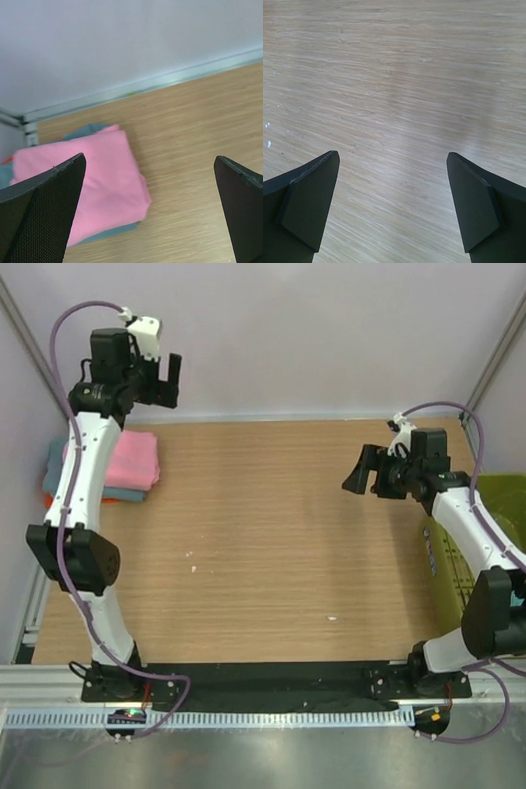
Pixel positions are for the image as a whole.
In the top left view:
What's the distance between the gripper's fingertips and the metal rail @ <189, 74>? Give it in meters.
0.407m
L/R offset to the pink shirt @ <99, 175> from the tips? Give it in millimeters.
Left by 104mm
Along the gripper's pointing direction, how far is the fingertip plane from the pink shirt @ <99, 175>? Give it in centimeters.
11.4cm
